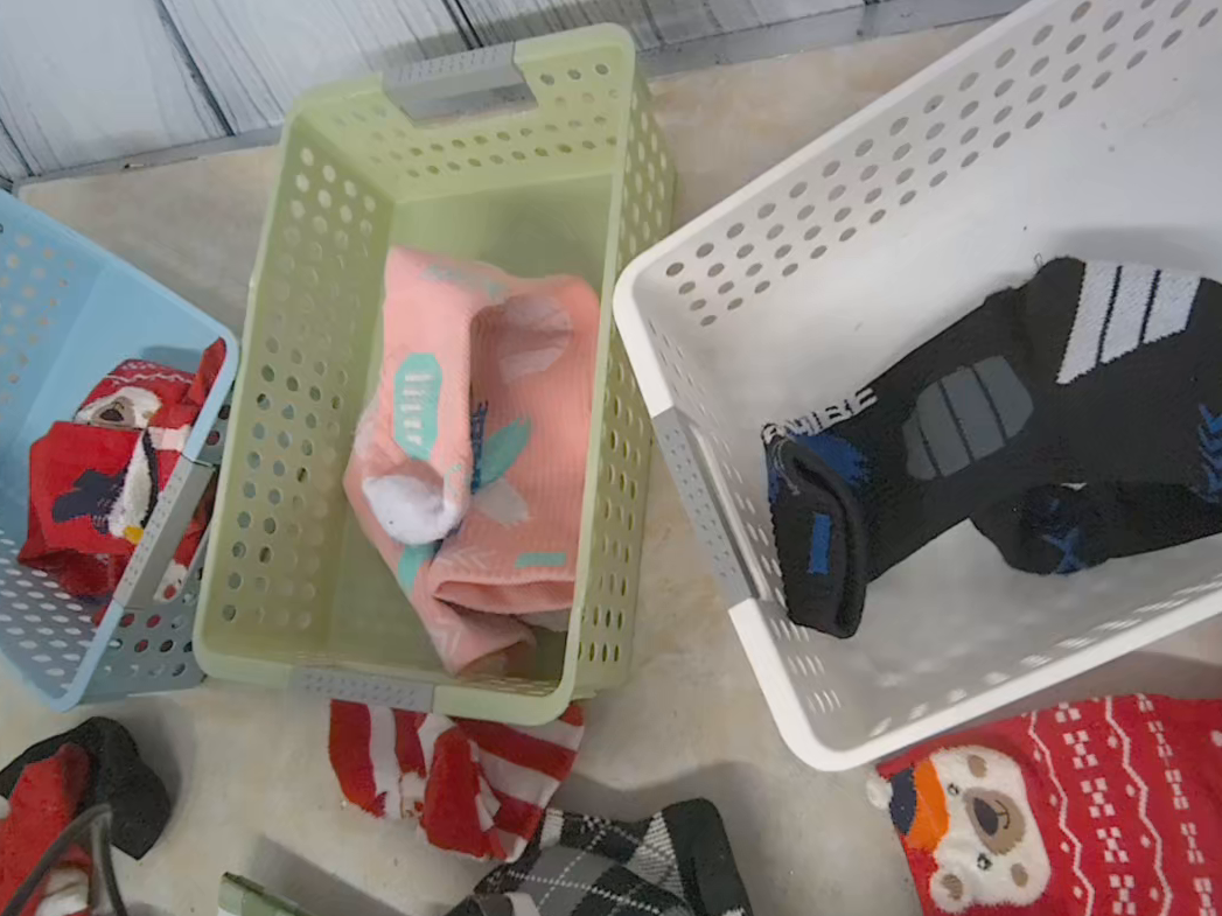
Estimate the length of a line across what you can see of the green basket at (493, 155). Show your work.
Real span ≈ 29.4 cm
Edges: (406, 705), (476, 52)
Span in the image = √((476 − 406)² + (705 − 52)²) = 657 px
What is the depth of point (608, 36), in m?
0.36
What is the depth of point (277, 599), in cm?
41.7
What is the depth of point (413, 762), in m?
0.40
